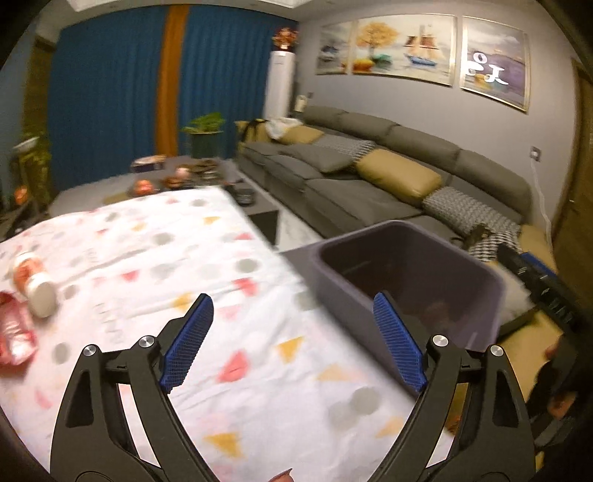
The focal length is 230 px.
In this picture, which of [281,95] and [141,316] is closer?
[141,316]

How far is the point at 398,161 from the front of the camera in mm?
1498

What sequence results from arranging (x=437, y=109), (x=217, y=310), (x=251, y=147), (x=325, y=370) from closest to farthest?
(x=325, y=370), (x=217, y=310), (x=437, y=109), (x=251, y=147)

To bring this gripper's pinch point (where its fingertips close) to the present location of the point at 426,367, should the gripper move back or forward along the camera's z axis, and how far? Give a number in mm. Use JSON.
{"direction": "back", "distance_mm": 73}

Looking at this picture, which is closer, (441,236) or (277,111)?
(441,236)

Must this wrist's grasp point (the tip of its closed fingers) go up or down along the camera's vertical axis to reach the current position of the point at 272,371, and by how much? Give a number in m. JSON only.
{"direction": "down", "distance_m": 0.092}

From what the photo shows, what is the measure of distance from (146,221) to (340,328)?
1.234 feet

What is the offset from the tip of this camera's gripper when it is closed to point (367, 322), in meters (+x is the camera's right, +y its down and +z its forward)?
(0.070, 0.046, 0.063)

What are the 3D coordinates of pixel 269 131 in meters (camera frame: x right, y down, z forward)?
(-0.285, -1.230, 2.447)

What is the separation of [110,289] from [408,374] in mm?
325

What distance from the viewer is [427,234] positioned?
1.110 ft

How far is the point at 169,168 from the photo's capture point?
133.9 centimetres

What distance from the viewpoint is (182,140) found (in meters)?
2.648

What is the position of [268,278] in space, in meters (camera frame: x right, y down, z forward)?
(-0.033, 0.055, 0.292)

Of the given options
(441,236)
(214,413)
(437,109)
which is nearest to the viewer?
(214,413)

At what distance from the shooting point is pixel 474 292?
0.269m

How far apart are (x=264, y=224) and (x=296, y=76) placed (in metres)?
2.986

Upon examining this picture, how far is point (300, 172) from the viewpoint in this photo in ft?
5.377

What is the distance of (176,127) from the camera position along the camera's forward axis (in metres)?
2.509

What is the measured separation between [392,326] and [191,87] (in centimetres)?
333.9

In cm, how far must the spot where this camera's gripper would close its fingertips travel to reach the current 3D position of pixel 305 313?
13.2

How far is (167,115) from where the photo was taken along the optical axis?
92.04 inches

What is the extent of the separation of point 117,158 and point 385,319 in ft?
11.070

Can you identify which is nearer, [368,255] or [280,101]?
[368,255]

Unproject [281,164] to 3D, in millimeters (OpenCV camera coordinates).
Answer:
(-105, -589, 1780)

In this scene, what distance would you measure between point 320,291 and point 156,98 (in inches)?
126.43

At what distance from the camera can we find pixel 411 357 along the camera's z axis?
0.066 metres
